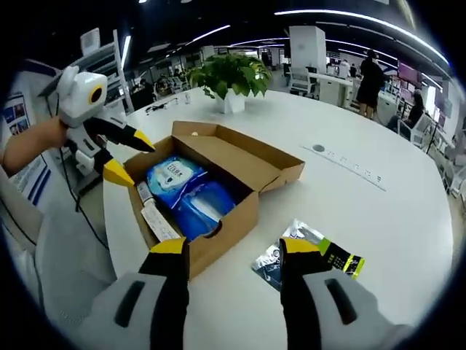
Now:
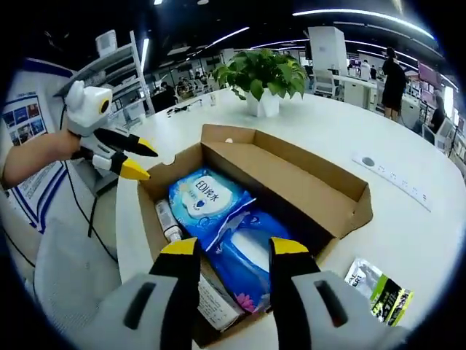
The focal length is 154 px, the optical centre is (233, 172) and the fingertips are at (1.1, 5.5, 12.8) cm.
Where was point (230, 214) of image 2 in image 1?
[188, 182]
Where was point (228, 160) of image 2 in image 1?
[192, 148]
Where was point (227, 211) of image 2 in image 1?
[187, 181]
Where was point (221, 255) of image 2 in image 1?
[182, 210]
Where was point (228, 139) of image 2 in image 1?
[194, 132]
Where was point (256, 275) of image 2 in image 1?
[204, 221]
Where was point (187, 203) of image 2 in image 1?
[160, 181]
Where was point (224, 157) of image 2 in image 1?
[189, 146]
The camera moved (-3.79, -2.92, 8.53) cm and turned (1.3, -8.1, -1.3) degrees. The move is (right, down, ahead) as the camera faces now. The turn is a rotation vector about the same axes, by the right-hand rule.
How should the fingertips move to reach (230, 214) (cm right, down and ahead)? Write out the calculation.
Match in image 1: (188, 182)
Lens distortion: small
Corrected for the turn = (188, 182) rotated by (-1.3, 8.1, 1.3) degrees = (211, 184)
Parallax in y = 184 - 214 = -30 px
Pixels from centre = 184 - 172 = 12 px
Depth = (focal length · move down - pixels from centre · move ahead) / parallax = (154 · (-2.92) - 12 · 8.53) / (-30) = (-449.68 - 102.36) / (-30) = -552.04 / (-30) = 18.4 cm
Right of the camera ≈ -0.4 cm
Down from the camera ≈ 5.2 cm
Offset = (right, down, depth) - fingertips = (-0.4, 5.2, 18.4) - (1.1, 5.5, 12.8) = (-1.5, -0.3, 5.6) cm
If I closed now, would that point be between the fingertips? no
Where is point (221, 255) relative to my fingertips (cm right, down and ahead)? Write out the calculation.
Match in image 1: (182, 210)
Lens distortion: too large to triangulate
Estimated depth ≈ 16.0 cm
Right of the camera ≈ -1.4 cm
Down from the camera ≈ 9.7 cm
Offset = (right, down, depth) - fingertips = (-1.4, 9.7, 16.0) - (1.1, 5.5, 12.8) = (-2.5, 4.2, 3.2) cm
If I closed now, would that point be between the fingertips? no
